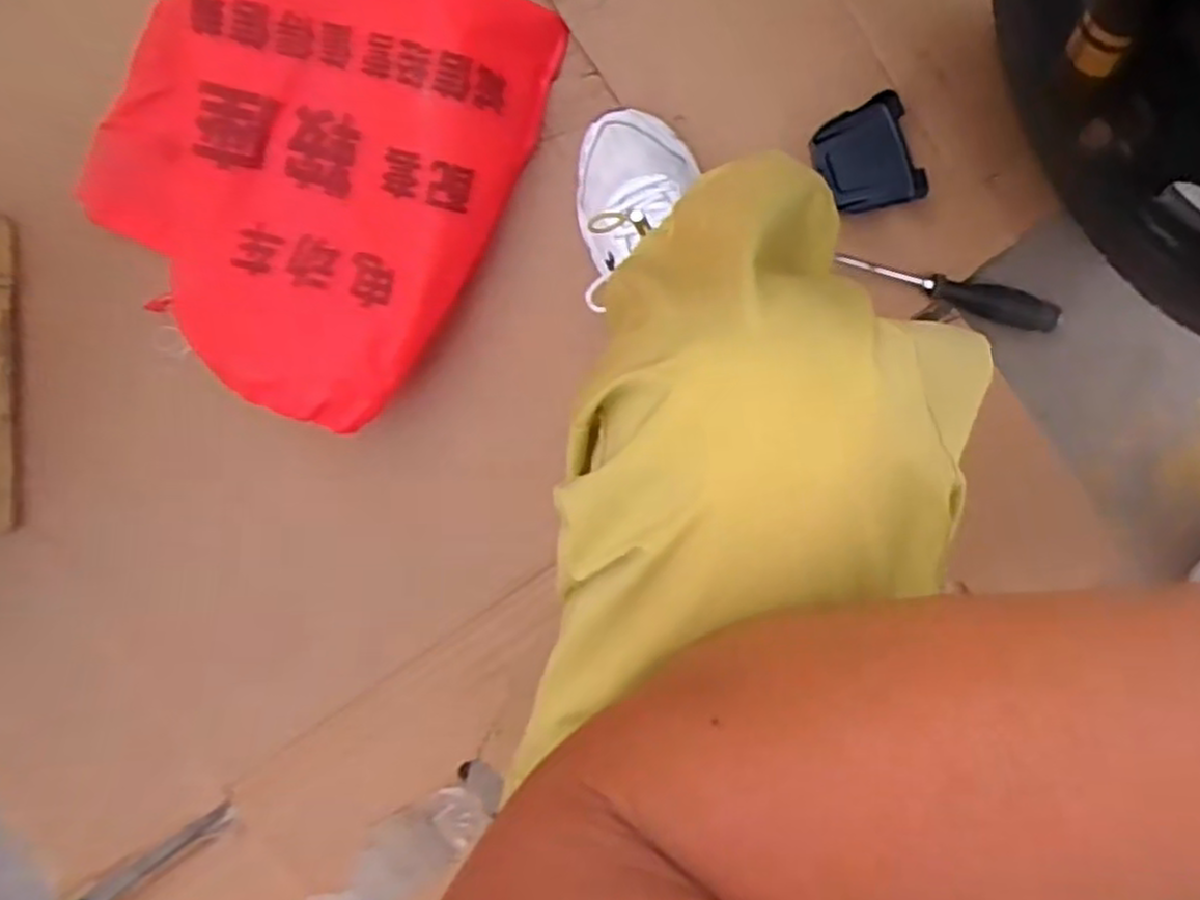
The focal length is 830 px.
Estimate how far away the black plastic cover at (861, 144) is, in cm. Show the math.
Edge pixels: (878, 93), (913, 202)
Physical size parallel to the image plane ≈ 9.6 cm
Size in the image = √((913 - 878)² + (202 - 93)²) = 114 px
Distance from the camera = focal length × physical size / size in the image = 830 × 9.6 / 114 = 69.9 cm
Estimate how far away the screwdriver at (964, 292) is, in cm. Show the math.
Edge pixels: (837, 262), (1059, 318)
Physical size parallel to the image plane ≈ 19.8 cm
Size in the image = √((1059 - 837)² + (318 - 262)²) = 229 px
Distance from the camera = focal length × physical size / size in the image = 830 × 19.8 / 229 = 71.8 cm
